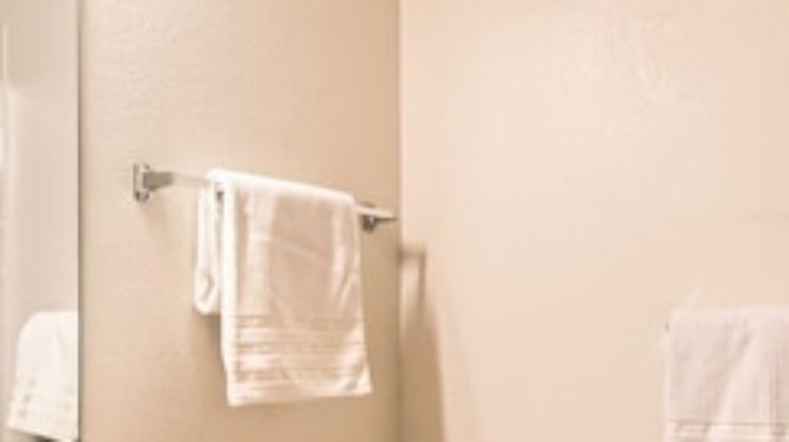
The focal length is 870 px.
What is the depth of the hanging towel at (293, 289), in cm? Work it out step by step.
Edges: (281, 179), (281, 404)
Real size ≈ 35.9 cm
Apparent size = 404 - 179 = 225 px
Depth = focal length * real size / apparent size = 870 * 35.9 / 225 = 138.8 cm
